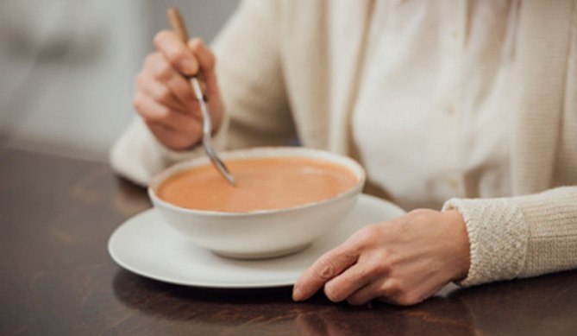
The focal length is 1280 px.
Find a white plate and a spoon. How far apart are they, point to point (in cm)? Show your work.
White plate: pixel (222, 272), depth ~ 94.0 cm
Spoon: pixel (202, 100), depth ~ 115.2 cm
Difference in the image plane ~ 14.0 cm
Depth difference = 115.2 - 94.0 = 21.2 cm
Straight-line distance = sqrt(difference in the image plane**2 + depth difference**2) = sqrt(14.0**2 + 21.2**2) = 25.4 cm
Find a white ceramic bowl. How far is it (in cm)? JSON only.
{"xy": [260, 221], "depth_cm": 91.5}
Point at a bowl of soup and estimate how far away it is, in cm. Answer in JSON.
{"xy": [259, 199], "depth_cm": 97.8}
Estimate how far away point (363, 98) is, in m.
1.246
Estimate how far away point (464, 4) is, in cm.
116.5
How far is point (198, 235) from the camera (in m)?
0.940
